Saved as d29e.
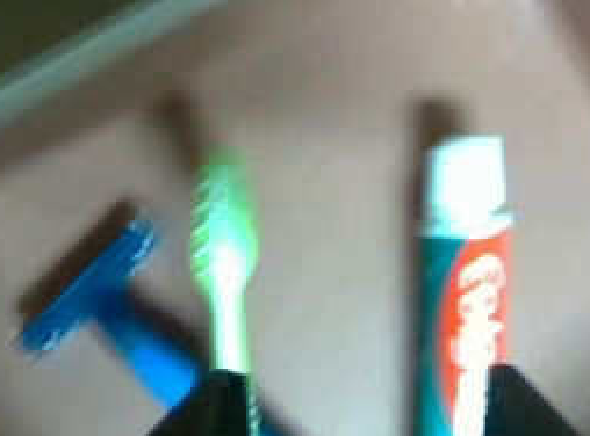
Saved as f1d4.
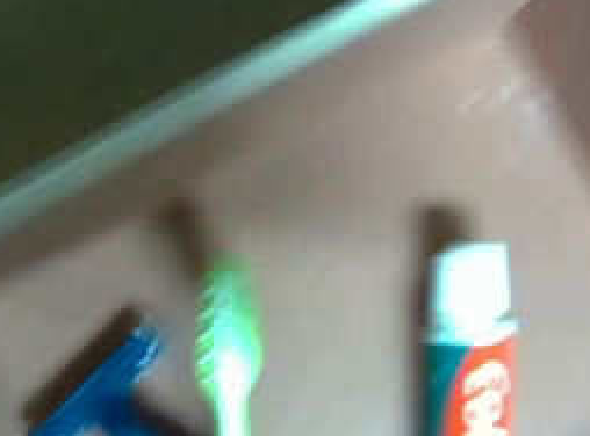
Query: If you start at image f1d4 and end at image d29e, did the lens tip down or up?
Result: Down.
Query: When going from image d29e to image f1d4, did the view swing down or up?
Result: Up.
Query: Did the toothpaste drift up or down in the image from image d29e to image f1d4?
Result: Down.
